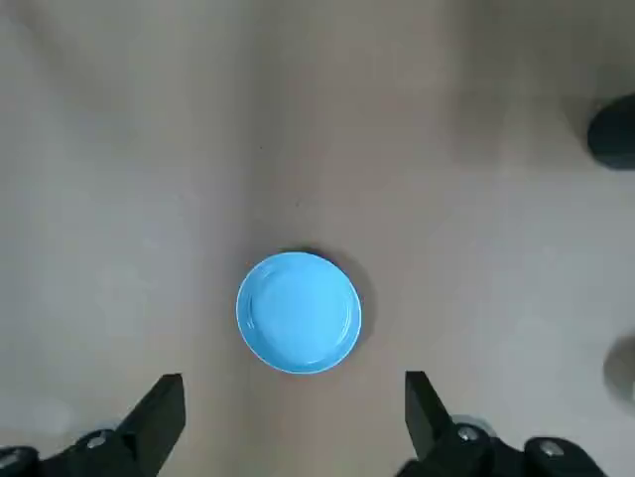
Query: would the blue IKEA plate be more than 30 cm across
Write 1 for yes and 0 for no.
Result: 0
Query: How far away does the blue IKEA plate sit from the point where this was shot, in cm?
Result: about 61.5 cm
